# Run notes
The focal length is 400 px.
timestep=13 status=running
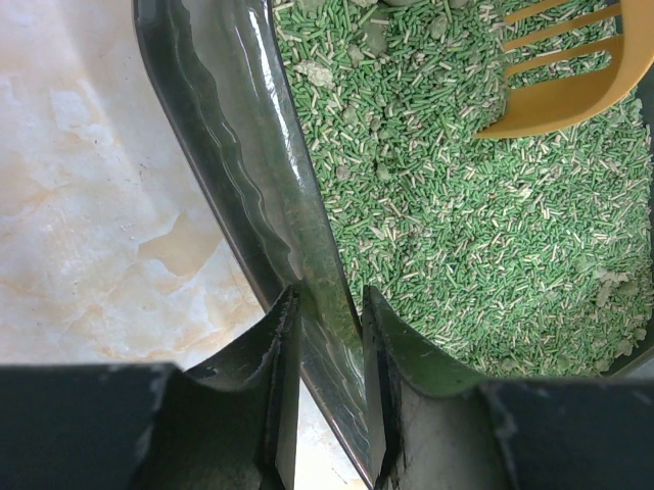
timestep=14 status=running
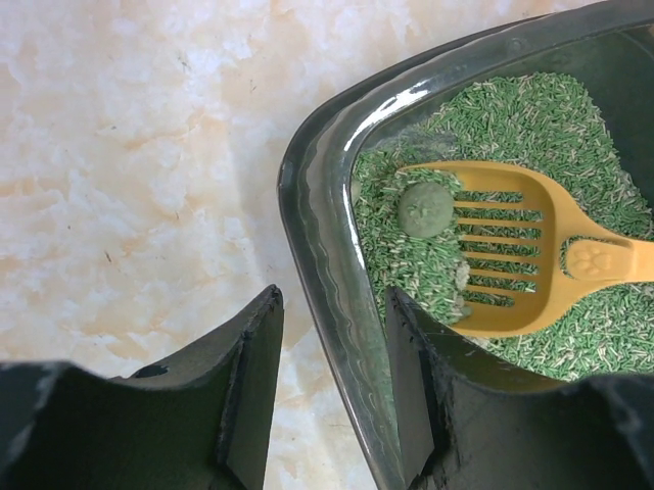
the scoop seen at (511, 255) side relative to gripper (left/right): Right
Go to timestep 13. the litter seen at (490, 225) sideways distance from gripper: 89 millimetres to the right
